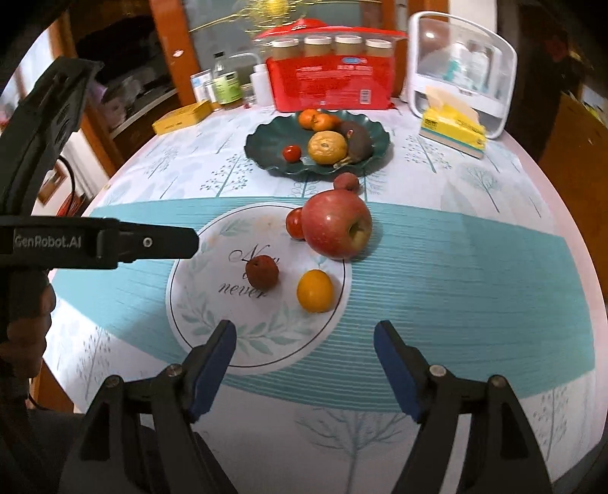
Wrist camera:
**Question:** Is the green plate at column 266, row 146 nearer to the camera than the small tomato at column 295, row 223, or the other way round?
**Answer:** the small tomato

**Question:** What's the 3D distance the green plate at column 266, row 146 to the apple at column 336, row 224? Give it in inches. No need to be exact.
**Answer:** 10 in

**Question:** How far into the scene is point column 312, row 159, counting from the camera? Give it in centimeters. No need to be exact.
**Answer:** 30 cm

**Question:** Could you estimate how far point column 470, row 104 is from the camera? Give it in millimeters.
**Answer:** 315 mm

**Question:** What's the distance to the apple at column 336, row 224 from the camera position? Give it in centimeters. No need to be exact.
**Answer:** 18 cm

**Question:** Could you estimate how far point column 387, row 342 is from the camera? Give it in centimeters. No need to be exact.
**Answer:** 9 cm

